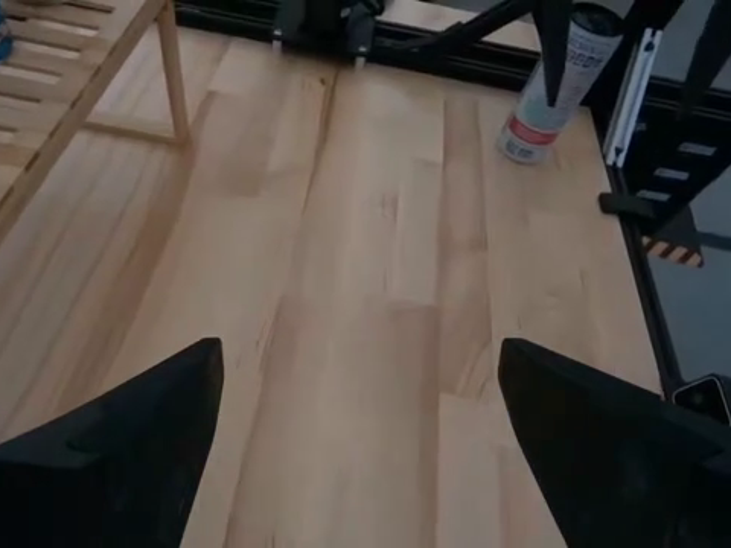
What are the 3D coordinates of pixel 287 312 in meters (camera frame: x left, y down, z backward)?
(0.067, 0.033, -0.413)

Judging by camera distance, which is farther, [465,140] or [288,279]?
[465,140]

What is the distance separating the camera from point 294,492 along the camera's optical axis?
33.5cm

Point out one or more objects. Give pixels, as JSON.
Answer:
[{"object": "red band", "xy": [532, 133]}]

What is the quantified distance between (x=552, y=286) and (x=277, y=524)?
12.82 inches

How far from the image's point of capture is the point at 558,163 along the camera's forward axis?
596 mm

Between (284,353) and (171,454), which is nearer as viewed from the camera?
(171,454)

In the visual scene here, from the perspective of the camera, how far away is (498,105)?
2.105 ft

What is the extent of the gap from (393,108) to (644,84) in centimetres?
29.4

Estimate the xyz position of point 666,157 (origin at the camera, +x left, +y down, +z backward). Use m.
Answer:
(-0.414, -0.161, -0.717)

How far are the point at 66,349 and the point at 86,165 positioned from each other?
0.654ft

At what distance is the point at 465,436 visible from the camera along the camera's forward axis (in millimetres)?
384

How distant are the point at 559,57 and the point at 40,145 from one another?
0.282m

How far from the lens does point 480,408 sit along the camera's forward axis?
39.9 centimetres

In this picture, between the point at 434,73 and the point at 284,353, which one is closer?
the point at 284,353

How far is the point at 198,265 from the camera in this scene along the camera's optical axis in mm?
421

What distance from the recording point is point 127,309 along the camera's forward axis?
1.258ft

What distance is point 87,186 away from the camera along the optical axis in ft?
1.461
